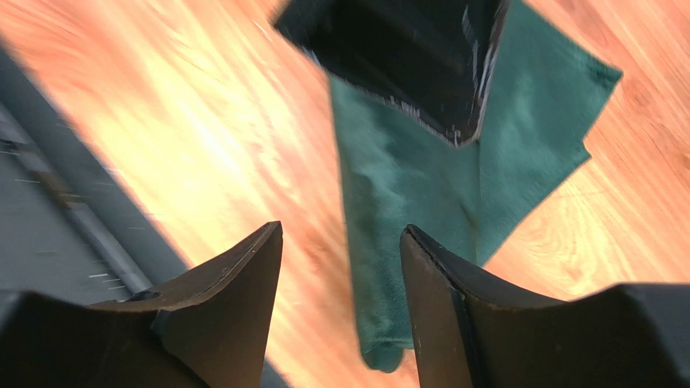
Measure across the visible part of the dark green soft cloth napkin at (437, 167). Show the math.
Actual size ≈ 12.7 cm
Edges: (345, 83), (509, 233)
Size in the image = sqrt((509 - 345)^2 + (233 - 83)^2) = 222 px
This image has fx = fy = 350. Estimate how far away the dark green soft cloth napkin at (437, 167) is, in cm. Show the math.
Distance from the camera = focal length * actual size / size in the image = 350 * 12.7 / 222 = 20.0 cm
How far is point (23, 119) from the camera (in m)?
0.199
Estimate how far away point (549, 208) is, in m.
0.199
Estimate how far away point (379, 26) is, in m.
0.103
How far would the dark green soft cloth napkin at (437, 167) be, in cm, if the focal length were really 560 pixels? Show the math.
Distance from the camera = focal length * actual size / size in the image = 560 * 12.7 / 222 = 32.0 cm
